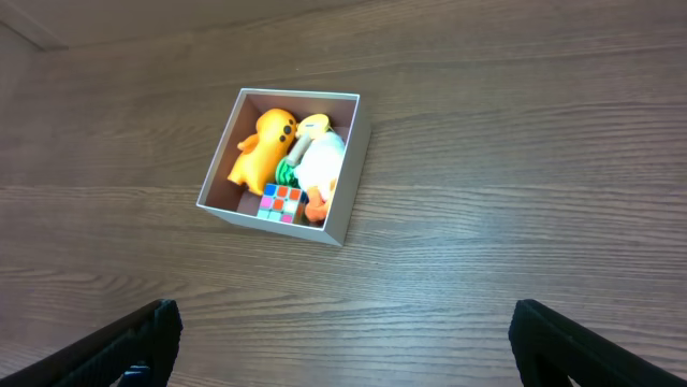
What's the minimum gripper opening that fits around the multicoloured plastic puzzle cube at (282, 202) in inches? Tell me briefly. The physical width of the multicoloured plastic puzzle cube at (282, 202) comes out to 2.5 inches.
Please report the distance between the lens and the multicoloured plastic puzzle cube at (282, 202). [inches] Tell me briefly. The depth of the multicoloured plastic puzzle cube at (282, 202) is 18.8 inches.
